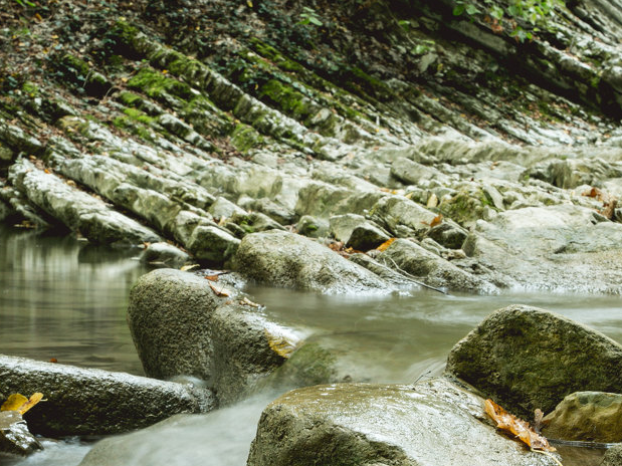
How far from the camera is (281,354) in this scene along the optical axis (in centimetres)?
512

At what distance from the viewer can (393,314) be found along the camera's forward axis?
6.93 meters

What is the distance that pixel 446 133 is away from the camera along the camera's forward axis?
19379mm

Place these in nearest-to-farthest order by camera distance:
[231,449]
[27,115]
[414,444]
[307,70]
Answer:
1. [414,444]
2. [231,449]
3. [27,115]
4. [307,70]

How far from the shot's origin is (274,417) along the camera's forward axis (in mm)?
3439

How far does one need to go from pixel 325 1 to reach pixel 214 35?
360 cm

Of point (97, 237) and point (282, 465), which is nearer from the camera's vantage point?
point (282, 465)

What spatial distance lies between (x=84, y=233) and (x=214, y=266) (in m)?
4.72

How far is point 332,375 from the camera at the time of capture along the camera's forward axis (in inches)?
192

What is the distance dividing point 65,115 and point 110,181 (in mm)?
3825

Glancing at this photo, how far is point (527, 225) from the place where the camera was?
9.68 metres

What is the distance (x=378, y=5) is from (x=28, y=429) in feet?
65.3

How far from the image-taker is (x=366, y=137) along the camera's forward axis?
17943 mm

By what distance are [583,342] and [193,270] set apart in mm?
6080

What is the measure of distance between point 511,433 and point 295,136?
47.2 ft

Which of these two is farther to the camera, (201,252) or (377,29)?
(377,29)

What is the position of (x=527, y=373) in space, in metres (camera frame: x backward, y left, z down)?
(-4.21, -1.00, 0.66)

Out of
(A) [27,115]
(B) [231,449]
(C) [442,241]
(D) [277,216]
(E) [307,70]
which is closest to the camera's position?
(B) [231,449]

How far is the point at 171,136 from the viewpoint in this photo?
56.7ft

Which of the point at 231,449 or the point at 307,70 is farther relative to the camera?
the point at 307,70

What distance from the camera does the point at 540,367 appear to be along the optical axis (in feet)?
13.8

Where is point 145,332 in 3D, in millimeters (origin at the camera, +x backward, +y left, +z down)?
(-5695, 1096, 660)

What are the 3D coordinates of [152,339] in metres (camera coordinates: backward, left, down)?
(-5.67, 1.04, 0.70)
